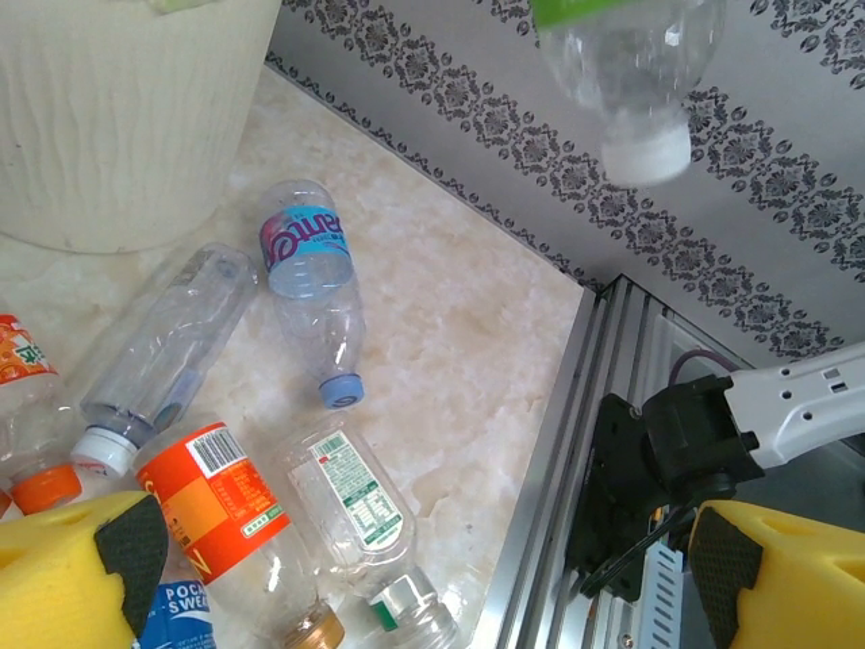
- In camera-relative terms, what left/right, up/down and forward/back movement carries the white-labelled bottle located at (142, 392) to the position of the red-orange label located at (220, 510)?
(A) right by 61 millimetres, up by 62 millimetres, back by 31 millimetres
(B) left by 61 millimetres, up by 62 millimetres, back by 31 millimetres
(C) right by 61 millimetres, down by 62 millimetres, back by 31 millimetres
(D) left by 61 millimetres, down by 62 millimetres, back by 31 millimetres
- (C)
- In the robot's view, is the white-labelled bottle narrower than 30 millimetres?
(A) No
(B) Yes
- (A)
